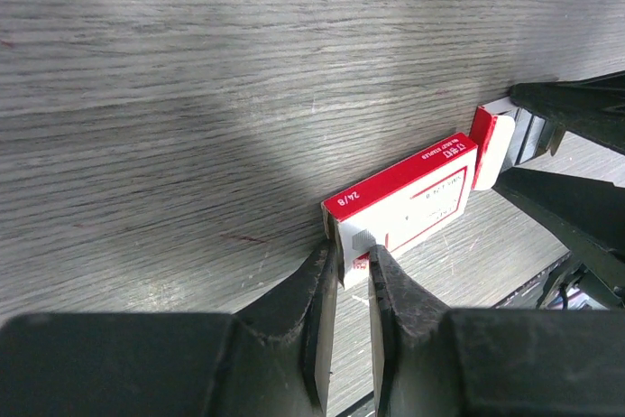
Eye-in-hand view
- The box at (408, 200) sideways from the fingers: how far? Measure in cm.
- 2.2 cm right
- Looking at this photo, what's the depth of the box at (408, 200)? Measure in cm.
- ~14.6 cm
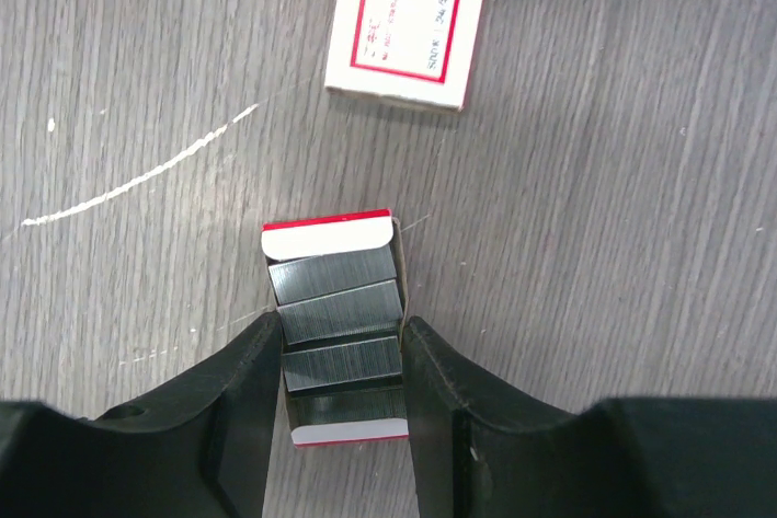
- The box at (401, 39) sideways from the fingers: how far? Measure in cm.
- 1.7 cm right
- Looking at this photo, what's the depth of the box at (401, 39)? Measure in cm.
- ~12.7 cm
